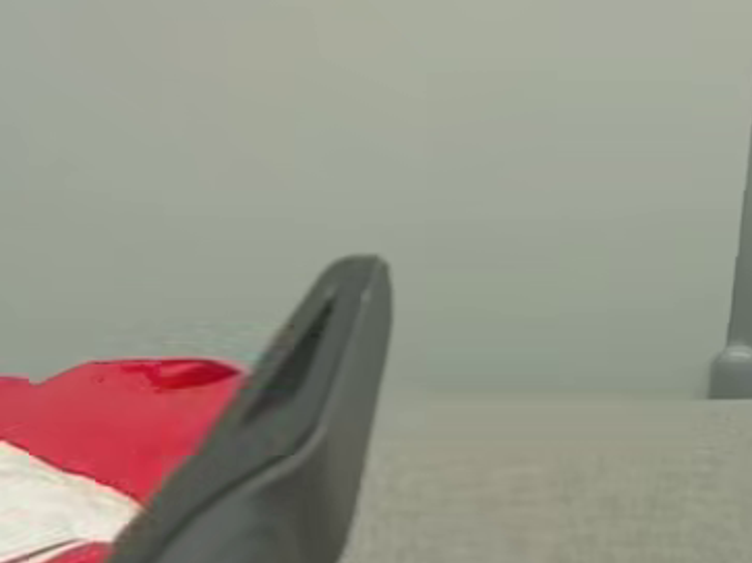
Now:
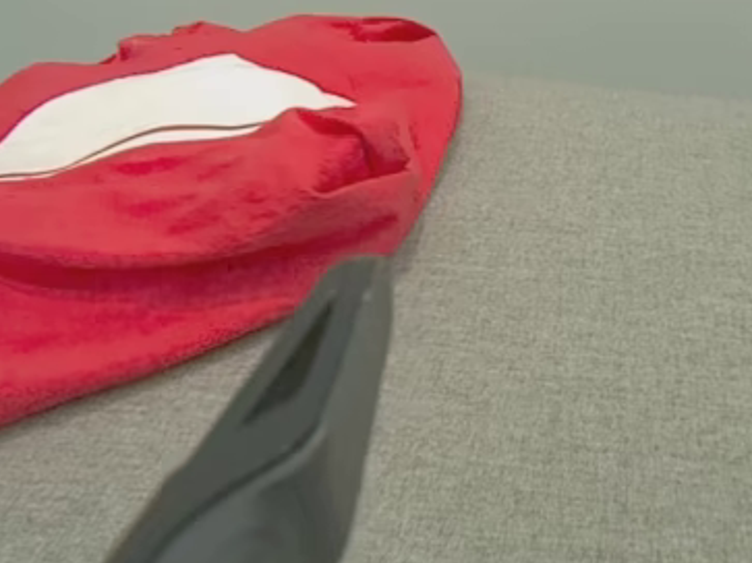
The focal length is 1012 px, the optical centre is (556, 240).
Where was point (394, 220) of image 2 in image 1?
out of view
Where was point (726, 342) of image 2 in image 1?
out of view
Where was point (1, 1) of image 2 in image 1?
out of view
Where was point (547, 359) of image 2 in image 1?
out of view
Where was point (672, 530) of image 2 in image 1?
out of view
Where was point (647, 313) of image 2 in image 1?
out of view
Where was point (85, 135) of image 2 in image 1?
out of view
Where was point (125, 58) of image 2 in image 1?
out of view
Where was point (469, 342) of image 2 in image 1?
out of view
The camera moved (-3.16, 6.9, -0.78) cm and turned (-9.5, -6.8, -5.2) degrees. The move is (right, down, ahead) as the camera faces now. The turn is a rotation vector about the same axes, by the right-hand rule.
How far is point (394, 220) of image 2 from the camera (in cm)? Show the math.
Same point in image 1: out of view, so can't triangulate
Estimated depth ~ 30.8 cm
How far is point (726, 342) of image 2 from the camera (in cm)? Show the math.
Same point in image 1: out of view, so can't triangulate
Estimated depth ~ 29.9 cm
